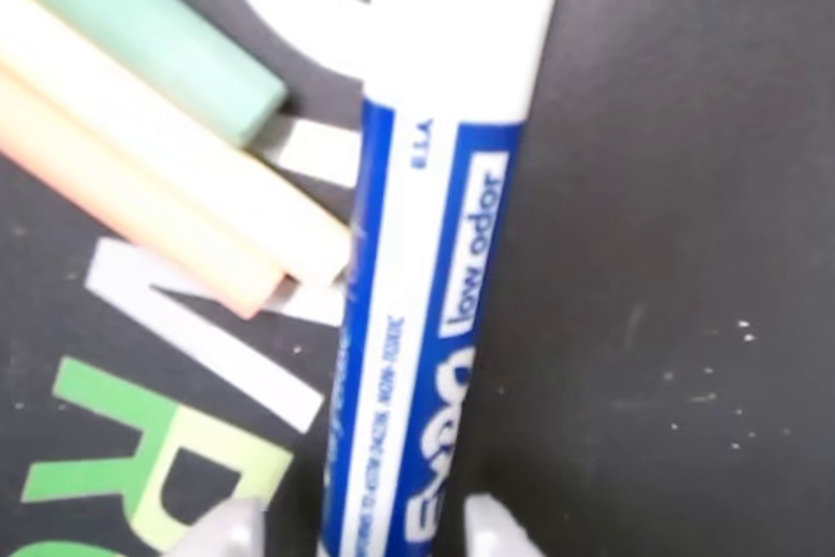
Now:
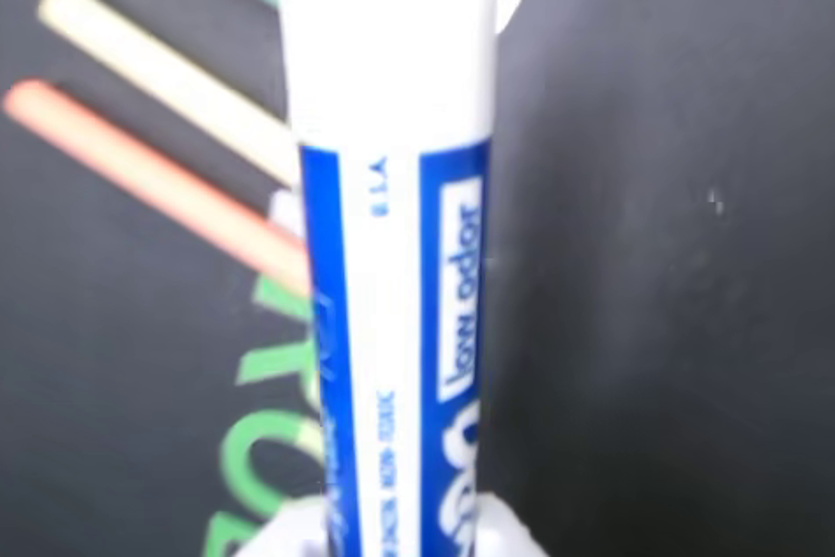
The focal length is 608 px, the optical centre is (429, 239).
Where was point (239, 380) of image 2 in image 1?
[27, 497]
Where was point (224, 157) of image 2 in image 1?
[12, 179]
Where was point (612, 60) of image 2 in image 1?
[649, 126]
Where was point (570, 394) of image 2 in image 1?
hidden
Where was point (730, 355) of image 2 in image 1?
[717, 514]
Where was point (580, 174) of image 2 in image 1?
[573, 276]
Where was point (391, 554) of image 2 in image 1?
moved
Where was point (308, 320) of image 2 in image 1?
[140, 426]
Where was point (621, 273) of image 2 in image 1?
[603, 407]
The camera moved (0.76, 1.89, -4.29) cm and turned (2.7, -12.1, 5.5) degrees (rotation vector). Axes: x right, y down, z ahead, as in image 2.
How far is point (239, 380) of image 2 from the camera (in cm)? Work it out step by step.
Same point in image 1: (27, 497)
Lens distortion: small
Without the rotation = (27, 497) rotated by (-2.7, 12.1, -5.5) degrees = (209, 532)
Disparity in y = 532 − 380 = 152 px
Pixels from centre = 532 − 239 = 293 px
Depth = (focal length × move down − pixels from centre × move ahead) / disparity = (608 × 1.89 − 293 × (-4.29)) / 152 = (1149.12 − (-1256.97)) / 152 = 2406.09 / 152 = 15.8 cm
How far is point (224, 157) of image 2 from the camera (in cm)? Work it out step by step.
Same point in image 1: (12, 179)
Lens distortion: small
Without the rotation = (12, 179) rotated by (-2.7, 12.1, -5.5) degrees = (178, 243)
Disparity in y = 243 − 157 = 86 px
Pixels from centre = 243 − 239 = 4 px
Depth = (focal length × move down − pixels from centre × move ahead) / disparity = (608 × 1.89 − 4 × (-4.29)) / 86 = (1149.12 − (-17.16)) / 86 = 1166.28 / 86 = 13.6 cm
